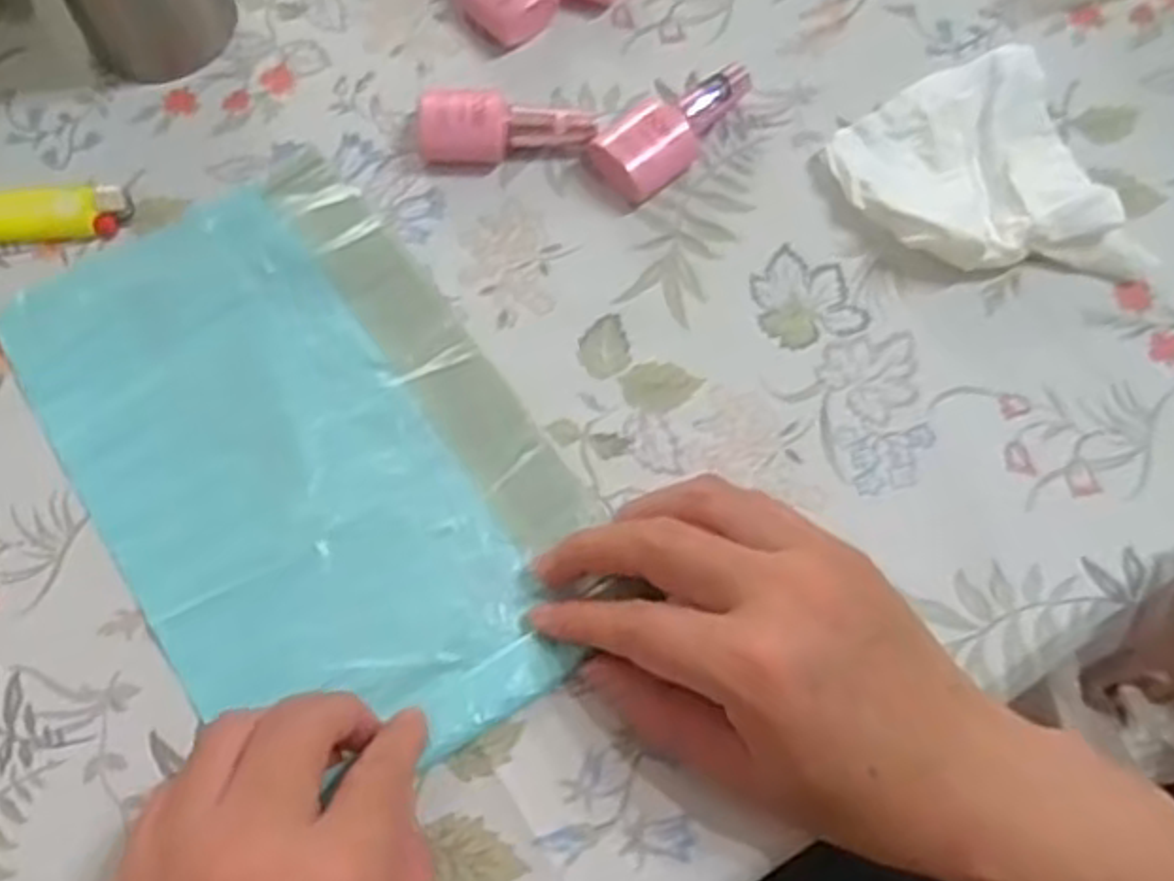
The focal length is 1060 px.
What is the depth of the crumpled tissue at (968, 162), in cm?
41.1
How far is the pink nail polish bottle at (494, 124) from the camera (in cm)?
42.3
